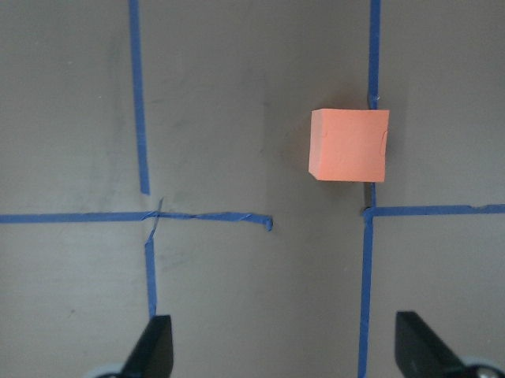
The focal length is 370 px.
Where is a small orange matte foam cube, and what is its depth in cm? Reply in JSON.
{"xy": [348, 138], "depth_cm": 32.0}
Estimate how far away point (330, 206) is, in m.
0.39
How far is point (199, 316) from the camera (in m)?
0.41
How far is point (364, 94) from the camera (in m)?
0.37
